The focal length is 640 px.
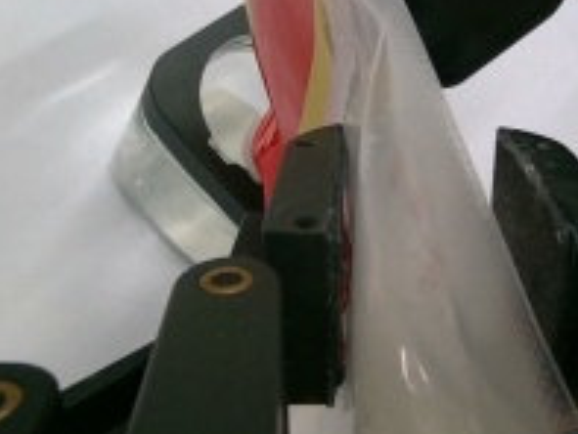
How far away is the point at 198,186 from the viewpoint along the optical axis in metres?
0.214

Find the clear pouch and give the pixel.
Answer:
(397, 306)

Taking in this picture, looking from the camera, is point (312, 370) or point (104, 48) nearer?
point (312, 370)

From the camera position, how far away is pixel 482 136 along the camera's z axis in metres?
0.356

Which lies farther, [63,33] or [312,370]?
[63,33]

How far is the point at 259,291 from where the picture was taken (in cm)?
7.5

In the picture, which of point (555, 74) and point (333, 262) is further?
point (555, 74)

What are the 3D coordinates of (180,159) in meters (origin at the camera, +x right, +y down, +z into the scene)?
(-0.035, -0.019, 0.210)

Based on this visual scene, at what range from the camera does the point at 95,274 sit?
10.28 inches

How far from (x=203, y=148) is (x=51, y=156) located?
9.3cm

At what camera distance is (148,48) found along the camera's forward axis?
0.964 ft

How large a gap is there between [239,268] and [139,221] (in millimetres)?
200

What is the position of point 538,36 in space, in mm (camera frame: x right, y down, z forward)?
(163, -118, 395)

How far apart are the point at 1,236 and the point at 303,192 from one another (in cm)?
19.6

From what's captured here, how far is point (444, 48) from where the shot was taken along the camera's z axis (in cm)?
21.5

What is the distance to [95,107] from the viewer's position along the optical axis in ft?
0.911

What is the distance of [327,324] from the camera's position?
0.084 metres

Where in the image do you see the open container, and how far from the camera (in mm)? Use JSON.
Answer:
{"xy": [177, 136], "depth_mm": 204}

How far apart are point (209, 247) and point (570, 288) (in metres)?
0.186
